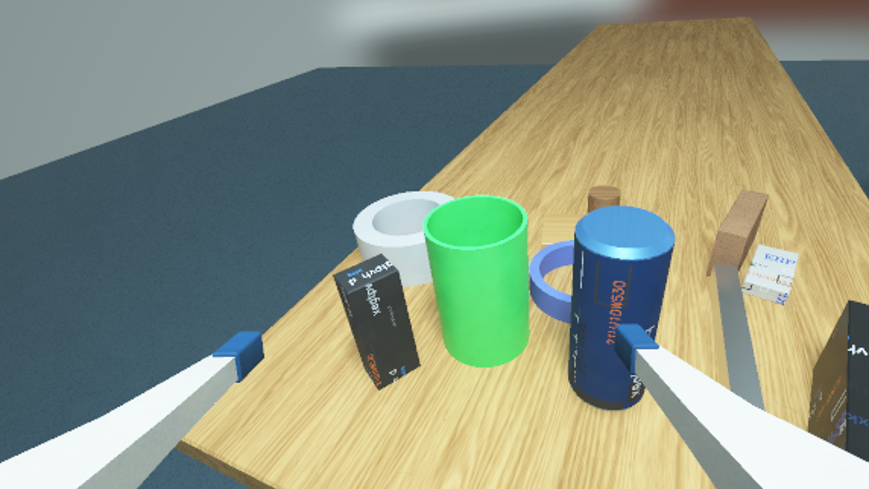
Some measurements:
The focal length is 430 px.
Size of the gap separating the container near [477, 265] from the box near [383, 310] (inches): 1
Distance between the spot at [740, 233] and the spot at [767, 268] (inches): 2
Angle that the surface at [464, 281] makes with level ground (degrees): 90
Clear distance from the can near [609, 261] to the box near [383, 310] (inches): 4
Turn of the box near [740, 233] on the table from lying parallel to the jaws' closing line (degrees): 50
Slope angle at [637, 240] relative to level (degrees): 1
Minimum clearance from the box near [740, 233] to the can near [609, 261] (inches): 5
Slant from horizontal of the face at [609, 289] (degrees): 90
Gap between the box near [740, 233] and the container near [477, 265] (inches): 7
